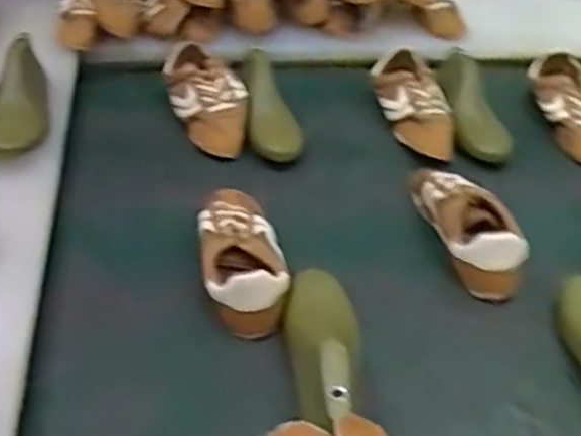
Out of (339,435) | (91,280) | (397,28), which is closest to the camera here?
(339,435)

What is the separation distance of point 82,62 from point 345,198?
1.565 ft

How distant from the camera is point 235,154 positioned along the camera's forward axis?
43.21 inches

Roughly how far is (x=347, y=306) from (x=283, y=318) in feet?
0.237

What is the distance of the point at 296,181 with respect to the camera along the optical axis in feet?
3.560

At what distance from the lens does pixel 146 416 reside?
0.752 m

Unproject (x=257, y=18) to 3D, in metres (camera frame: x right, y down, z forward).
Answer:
(-0.055, -0.330, 1.253)

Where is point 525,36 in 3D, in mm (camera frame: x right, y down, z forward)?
(408, -317, 1368)

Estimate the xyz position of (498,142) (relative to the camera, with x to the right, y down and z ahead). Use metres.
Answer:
(0.314, -0.115, 1.183)

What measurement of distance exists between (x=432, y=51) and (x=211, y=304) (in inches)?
27.66

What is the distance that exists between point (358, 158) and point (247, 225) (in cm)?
27.5

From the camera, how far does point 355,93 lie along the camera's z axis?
1.219 metres

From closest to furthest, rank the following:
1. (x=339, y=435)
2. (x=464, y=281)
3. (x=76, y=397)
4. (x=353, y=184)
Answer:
(x=339, y=435), (x=76, y=397), (x=464, y=281), (x=353, y=184)

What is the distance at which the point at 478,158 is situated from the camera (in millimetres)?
1151

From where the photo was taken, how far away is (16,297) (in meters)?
0.802

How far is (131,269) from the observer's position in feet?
2.814

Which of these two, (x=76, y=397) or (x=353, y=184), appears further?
(x=353, y=184)

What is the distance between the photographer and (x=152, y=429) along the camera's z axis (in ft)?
2.453

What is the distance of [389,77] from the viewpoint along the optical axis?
3.962 ft

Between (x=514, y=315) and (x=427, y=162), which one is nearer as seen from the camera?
(x=514, y=315)

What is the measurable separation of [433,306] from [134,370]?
0.377 metres

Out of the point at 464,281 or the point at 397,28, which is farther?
the point at 397,28

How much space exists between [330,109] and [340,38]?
184mm
